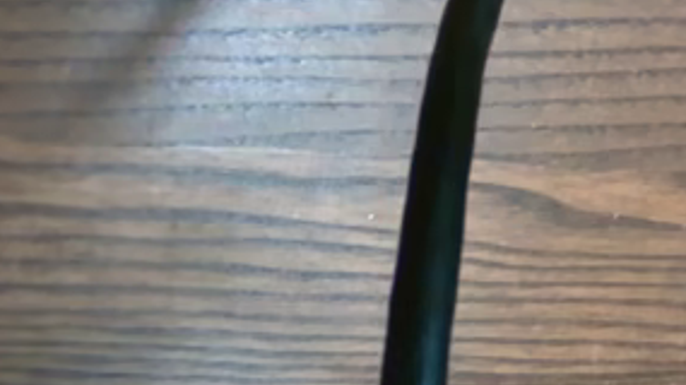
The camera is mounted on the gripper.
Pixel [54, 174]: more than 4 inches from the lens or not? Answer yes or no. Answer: yes
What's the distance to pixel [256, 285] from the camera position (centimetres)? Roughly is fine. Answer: roughly 19 centimetres
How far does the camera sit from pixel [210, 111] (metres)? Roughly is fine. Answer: roughly 0.18 metres
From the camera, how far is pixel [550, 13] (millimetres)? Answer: roughly 198 millimetres
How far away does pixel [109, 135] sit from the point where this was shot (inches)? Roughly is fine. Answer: roughly 7 inches
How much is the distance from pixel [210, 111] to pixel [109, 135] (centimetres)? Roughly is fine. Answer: roughly 2 centimetres
